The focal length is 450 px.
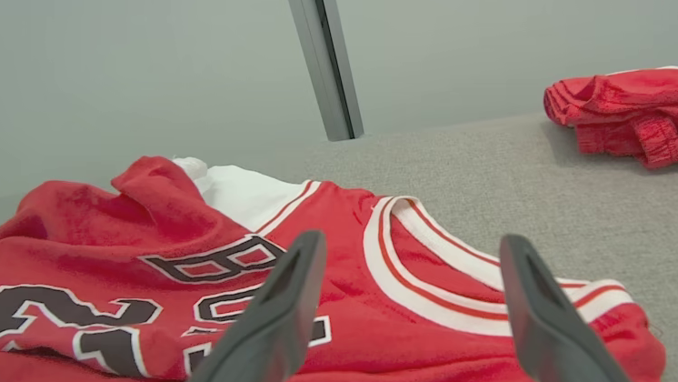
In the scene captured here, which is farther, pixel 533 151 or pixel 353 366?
pixel 533 151

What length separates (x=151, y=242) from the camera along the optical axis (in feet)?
0.813

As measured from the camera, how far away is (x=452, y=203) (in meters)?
0.293

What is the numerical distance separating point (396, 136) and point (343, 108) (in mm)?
316

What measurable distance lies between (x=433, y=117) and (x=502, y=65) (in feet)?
0.428

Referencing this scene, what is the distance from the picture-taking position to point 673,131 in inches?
9.97

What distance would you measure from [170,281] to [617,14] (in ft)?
2.152

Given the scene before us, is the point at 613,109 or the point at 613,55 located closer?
the point at 613,109

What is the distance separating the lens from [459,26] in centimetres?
63.3

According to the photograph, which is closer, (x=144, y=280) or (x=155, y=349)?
(x=155, y=349)

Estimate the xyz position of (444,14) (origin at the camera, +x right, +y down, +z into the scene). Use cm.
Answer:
(15.0, -25.2, 62.9)

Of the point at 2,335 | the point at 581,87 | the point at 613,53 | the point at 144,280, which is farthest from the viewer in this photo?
the point at 613,53

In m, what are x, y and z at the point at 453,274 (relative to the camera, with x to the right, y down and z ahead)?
(0.060, 0.044, 0.226)

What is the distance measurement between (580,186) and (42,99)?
83.4 centimetres

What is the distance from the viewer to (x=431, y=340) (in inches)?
6.84

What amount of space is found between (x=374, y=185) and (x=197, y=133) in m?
0.528

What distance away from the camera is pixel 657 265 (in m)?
0.203

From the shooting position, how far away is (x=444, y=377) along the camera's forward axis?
16.3 centimetres

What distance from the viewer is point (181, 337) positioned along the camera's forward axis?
0.196 meters

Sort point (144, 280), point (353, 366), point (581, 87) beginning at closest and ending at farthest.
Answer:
point (353, 366) → point (144, 280) → point (581, 87)

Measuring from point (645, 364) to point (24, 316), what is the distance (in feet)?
0.873

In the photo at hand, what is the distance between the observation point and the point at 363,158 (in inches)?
15.60

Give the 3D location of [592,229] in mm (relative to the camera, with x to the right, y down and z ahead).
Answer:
(147, 22, 237)
